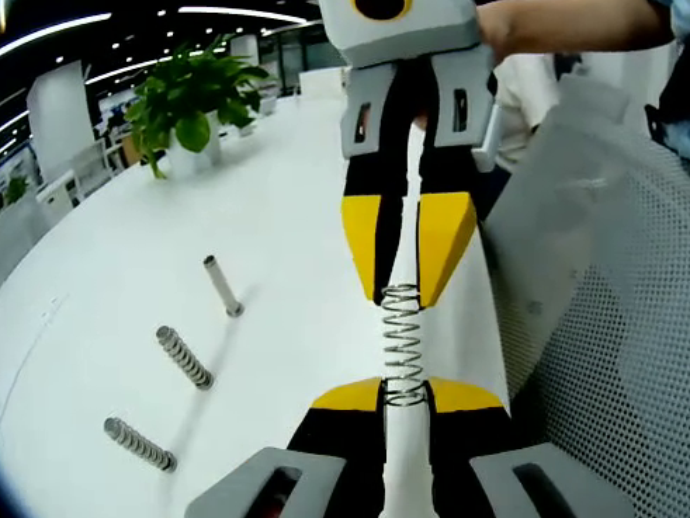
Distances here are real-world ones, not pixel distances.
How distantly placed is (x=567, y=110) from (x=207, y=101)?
60.9cm

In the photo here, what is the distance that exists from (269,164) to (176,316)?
1.316ft

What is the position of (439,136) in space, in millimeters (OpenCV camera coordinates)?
(40, -54, 119)

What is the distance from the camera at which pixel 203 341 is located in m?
0.23

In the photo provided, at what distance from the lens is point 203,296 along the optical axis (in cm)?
28.1

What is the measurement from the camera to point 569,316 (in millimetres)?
172

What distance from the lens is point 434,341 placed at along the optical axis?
204 millimetres

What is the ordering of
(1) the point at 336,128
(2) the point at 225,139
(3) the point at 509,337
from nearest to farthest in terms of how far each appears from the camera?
(3) the point at 509,337, (1) the point at 336,128, (2) the point at 225,139

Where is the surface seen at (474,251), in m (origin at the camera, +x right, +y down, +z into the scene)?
(0.127, -0.006, 0.275)

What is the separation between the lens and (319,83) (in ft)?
4.14

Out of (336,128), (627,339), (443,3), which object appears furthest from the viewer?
(336,128)

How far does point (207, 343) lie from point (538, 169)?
340 mm

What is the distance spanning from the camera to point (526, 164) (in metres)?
0.25

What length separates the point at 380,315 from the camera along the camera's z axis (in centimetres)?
23.3

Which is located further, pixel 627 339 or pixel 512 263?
pixel 512 263

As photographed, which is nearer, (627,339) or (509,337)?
(627,339)

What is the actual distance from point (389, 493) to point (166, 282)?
0.31 meters

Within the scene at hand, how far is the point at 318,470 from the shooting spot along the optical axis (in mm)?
55

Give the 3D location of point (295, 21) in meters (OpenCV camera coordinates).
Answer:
(-1.281, -4.803, 4.679)

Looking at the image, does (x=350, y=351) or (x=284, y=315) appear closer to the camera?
(x=350, y=351)

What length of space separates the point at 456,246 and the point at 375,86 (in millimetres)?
99

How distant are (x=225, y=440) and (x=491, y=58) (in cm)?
27.5

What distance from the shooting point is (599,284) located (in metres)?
0.15
